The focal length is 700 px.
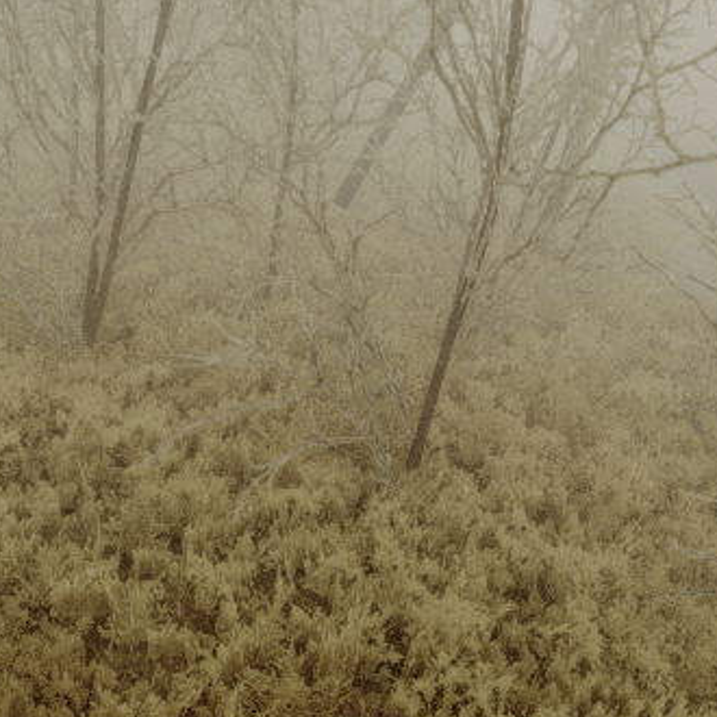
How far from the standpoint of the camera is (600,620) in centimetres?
540

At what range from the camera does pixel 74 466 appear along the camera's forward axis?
613cm

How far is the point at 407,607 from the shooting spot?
5.26 meters

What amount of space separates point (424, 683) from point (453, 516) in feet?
5.53

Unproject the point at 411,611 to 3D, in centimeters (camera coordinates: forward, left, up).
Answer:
(543, -42, -180)

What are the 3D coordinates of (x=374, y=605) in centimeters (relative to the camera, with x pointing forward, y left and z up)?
(558, -15, -180)

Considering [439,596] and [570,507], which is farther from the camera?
[570,507]

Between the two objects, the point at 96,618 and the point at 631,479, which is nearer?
the point at 96,618

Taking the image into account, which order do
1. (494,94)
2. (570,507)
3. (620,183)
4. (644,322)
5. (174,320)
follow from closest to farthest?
(494,94) < (570,507) < (174,320) < (644,322) < (620,183)

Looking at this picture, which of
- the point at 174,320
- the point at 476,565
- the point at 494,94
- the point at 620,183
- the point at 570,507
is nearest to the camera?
the point at 494,94

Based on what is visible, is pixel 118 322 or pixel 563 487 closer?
pixel 563 487

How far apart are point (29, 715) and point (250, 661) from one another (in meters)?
1.33

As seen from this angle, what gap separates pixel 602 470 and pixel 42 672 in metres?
5.09

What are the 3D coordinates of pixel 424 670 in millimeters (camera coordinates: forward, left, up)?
(5289, -496, -2145)

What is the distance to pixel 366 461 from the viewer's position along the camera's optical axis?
6568mm

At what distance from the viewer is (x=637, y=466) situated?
729cm

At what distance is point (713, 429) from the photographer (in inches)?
314

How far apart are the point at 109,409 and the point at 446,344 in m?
3.29

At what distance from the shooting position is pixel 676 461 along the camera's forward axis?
745 centimetres

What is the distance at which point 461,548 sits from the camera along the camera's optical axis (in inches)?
244

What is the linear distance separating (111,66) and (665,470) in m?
6.82

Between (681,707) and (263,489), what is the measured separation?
3.64m
